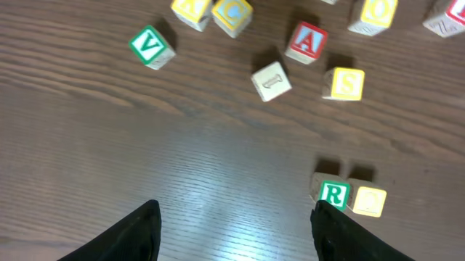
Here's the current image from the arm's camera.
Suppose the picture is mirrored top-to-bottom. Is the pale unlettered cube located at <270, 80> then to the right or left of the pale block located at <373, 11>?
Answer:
left
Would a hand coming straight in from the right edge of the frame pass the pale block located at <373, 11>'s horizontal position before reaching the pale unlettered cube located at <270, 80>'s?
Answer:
yes
